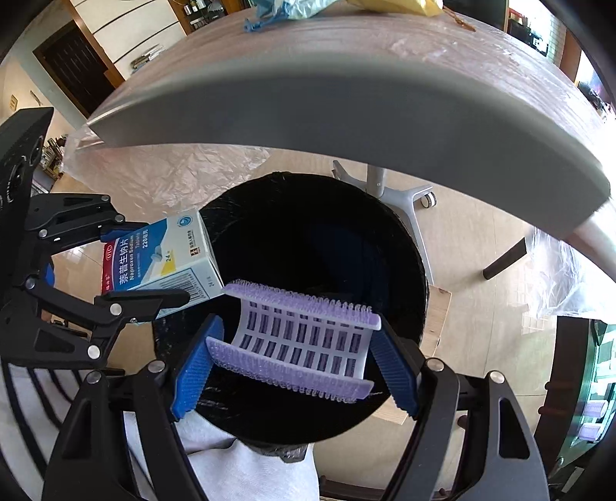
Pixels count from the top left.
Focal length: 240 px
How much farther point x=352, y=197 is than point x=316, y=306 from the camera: 8cm.
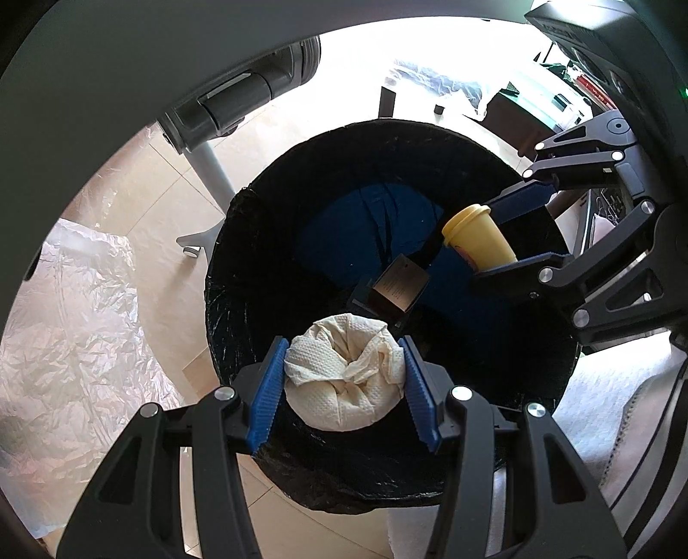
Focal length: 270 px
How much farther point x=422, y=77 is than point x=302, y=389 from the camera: 23cm.
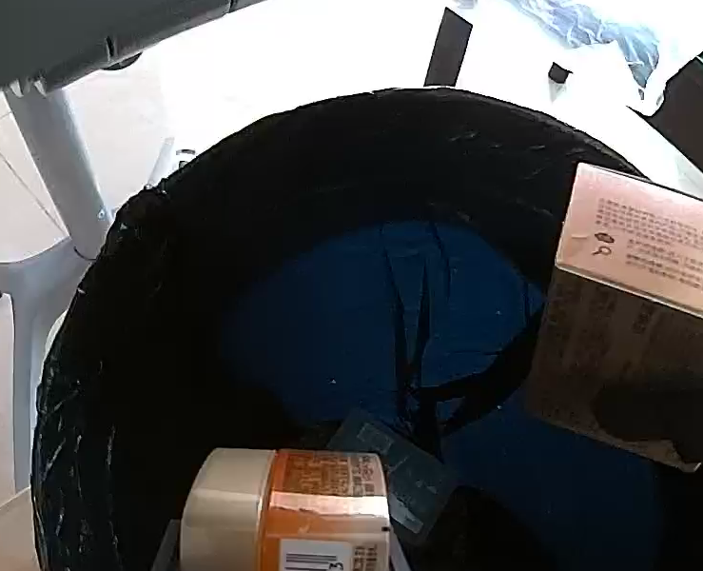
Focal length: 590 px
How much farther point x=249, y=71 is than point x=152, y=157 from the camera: 16cm.
